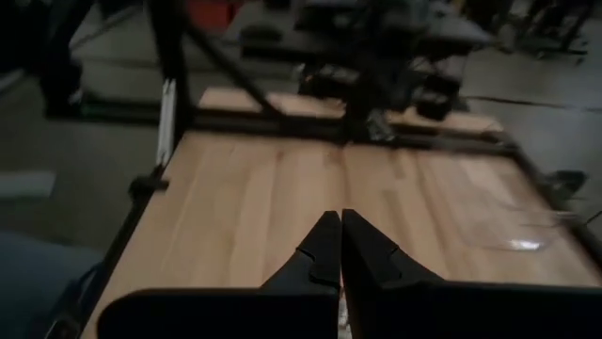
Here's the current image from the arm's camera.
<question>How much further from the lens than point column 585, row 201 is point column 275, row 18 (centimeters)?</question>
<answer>Point column 275, row 18 is farther by 44.9 centimetres.</answer>
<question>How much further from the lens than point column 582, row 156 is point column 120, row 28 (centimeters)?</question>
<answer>Point column 120, row 28 is farther by 78.8 centimetres.</answer>
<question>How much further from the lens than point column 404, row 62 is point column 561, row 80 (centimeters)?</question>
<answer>Point column 561, row 80 is farther by 287.0 centimetres.</answer>
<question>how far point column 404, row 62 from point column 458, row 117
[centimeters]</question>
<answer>About 46.0 centimetres, straight-line.</answer>
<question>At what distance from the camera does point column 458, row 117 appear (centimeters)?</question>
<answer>About 76.2 centimetres.</answer>
